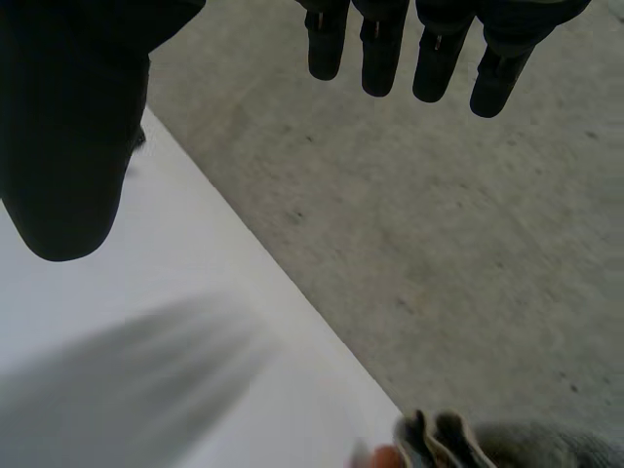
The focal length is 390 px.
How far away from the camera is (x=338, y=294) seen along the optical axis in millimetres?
588

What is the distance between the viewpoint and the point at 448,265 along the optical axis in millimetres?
548

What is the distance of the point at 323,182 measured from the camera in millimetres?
585

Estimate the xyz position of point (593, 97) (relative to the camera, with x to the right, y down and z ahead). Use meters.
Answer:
(0.363, -0.171, 0.485)

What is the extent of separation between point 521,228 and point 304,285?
1.045 feet

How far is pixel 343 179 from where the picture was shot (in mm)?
578

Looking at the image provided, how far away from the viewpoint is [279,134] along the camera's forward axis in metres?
0.598

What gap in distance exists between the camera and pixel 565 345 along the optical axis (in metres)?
0.517

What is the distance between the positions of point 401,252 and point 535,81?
0.288m

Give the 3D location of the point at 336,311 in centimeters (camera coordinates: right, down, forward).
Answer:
(4.3, 12.4, 59.0)

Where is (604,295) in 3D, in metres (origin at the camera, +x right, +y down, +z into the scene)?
(0.390, 0.086, 0.500)

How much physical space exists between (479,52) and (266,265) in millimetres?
423

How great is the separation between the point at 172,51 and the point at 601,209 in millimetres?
680

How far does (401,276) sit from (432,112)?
0.238m

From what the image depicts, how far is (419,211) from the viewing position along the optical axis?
1.815ft

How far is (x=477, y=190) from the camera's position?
53.2 cm

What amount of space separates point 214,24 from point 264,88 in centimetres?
13.7

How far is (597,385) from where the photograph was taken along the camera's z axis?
512 mm
